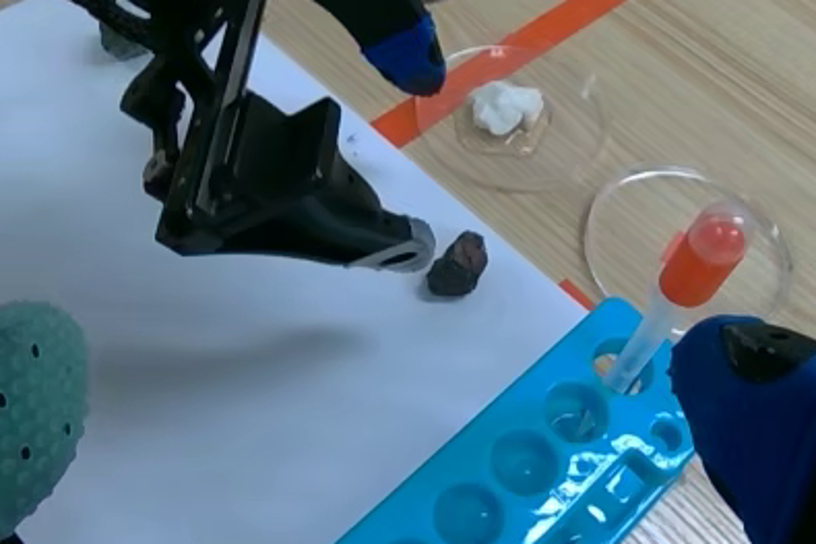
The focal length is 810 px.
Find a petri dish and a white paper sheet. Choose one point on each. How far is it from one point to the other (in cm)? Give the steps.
Petri dish: pixel (540, 160), depth ~ 37.3 cm
White paper sheet: pixel (269, 394), depth ~ 30.1 cm
Offset in the image plane ~ 14.8 cm
Depth offset = 37.3 - 30.1 = 7.2 cm
Distance = sqrt(offset in the image plane**2 + depth offset**2) = sqrt(14.8**2 + 7.2**2) = 16.5 cm
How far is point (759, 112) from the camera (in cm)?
40.7
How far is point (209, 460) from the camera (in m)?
0.286
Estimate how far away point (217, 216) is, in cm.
20.9
